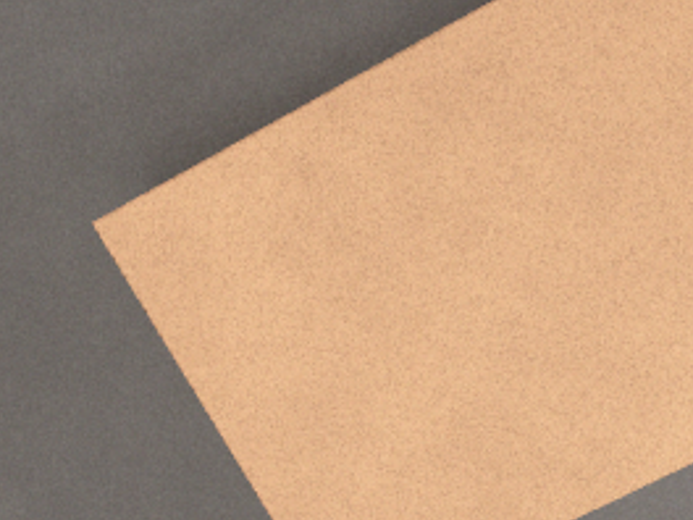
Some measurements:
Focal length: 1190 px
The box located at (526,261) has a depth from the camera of 34.6 centimeters.
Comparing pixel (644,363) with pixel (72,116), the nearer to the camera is pixel (644,363).
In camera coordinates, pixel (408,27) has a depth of 39.6 centimeters.
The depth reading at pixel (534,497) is 35.7 centimeters.
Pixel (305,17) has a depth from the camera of 40.0 centimeters.
